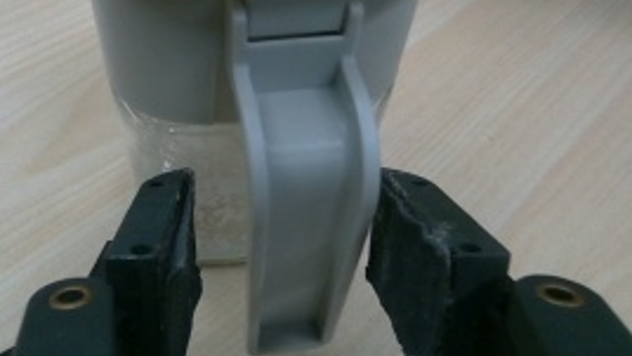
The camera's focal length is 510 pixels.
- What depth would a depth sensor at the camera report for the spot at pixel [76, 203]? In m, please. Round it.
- It's about 0.17 m away.
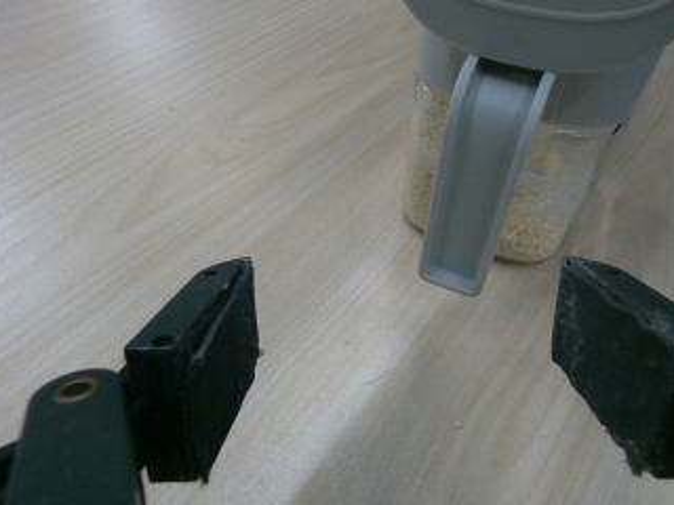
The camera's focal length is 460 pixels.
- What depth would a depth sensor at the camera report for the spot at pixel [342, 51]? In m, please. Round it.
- It's about 0.31 m away.
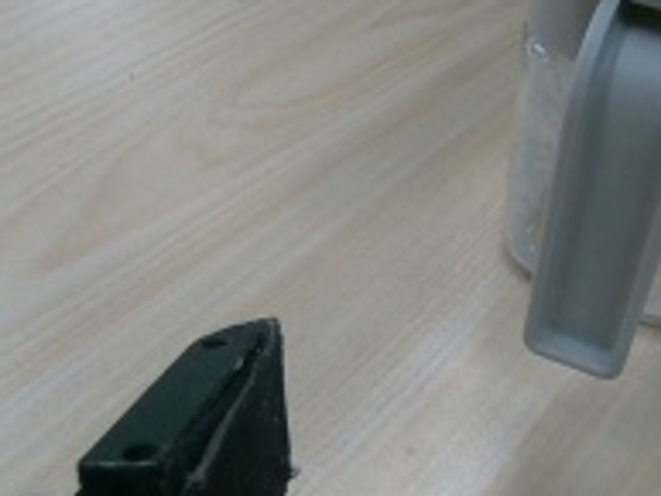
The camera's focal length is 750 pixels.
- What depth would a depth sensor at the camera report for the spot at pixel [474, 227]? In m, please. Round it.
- It's about 0.21 m away.
